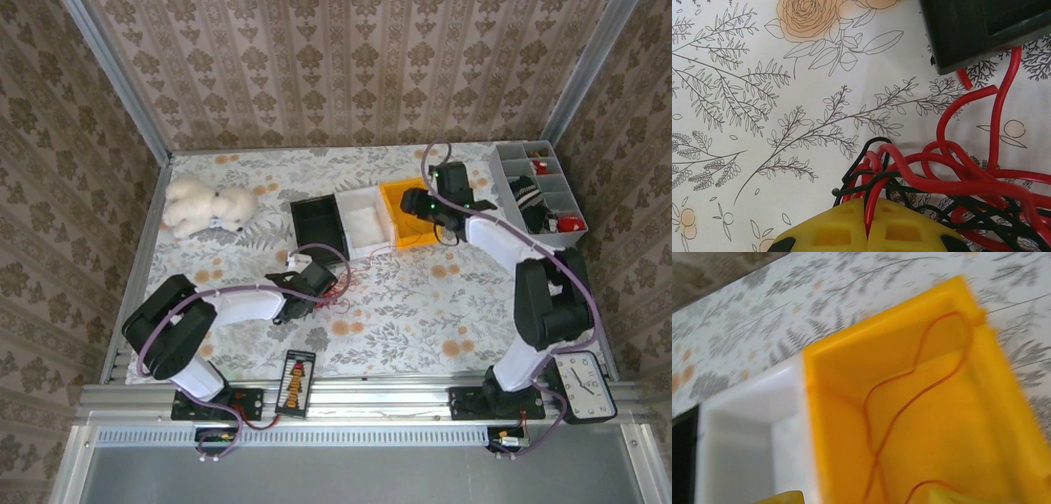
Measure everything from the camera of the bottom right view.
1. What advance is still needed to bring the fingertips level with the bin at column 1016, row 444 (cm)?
3.2 cm along the approach axis.
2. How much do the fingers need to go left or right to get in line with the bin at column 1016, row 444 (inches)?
Looks like 2.9 in to the right.
